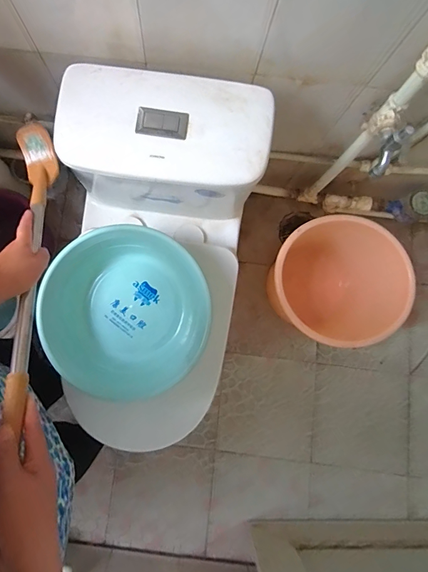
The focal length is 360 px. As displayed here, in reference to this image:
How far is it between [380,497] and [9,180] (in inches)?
56.75

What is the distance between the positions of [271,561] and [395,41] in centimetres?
121.8

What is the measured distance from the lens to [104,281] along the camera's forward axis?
76.5 centimetres

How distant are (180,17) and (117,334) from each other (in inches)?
23.40

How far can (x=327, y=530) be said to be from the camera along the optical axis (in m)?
1.10

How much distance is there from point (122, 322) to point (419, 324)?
0.98 m

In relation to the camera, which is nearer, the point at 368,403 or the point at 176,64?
the point at 176,64

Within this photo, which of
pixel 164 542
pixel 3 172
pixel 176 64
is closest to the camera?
pixel 176 64

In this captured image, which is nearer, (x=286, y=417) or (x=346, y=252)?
(x=346, y=252)

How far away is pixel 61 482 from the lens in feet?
1.99

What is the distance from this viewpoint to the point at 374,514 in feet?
3.82

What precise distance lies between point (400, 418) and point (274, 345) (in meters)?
0.44

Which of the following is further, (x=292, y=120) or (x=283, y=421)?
(x=283, y=421)

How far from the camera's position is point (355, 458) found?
1.21 meters

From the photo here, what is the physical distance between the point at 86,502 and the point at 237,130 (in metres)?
1.12

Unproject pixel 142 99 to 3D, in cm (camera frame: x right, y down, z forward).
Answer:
(-12.0, -31.1, 56.4)

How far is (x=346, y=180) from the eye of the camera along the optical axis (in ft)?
3.38

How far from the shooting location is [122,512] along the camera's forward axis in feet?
3.69

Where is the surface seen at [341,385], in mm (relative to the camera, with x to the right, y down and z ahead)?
(387, 301, 1201)

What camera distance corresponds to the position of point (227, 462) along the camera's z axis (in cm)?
116.2

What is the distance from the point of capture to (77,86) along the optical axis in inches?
22.03

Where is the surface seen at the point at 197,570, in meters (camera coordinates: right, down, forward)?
(-0.055, 0.779, 1.082)

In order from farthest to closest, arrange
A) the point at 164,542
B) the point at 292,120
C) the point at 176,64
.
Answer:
the point at 164,542 > the point at 292,120 > the point at 176,64
